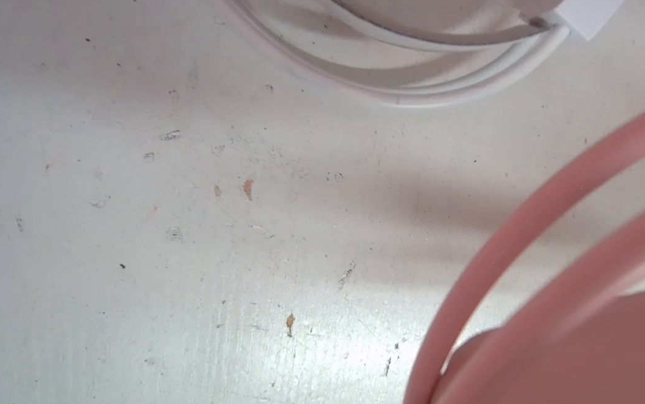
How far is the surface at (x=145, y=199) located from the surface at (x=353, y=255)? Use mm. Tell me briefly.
About 91 mm.
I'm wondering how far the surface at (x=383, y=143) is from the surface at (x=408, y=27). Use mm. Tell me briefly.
I'd say 49 mm.
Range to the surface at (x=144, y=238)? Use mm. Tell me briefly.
195 mm or so.
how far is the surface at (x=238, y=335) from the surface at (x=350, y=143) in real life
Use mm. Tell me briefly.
I'd say 99 mm.
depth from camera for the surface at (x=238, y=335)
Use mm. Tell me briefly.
Roughly 205 mm from the viewpoint.
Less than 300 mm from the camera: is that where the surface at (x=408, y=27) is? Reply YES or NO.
YES
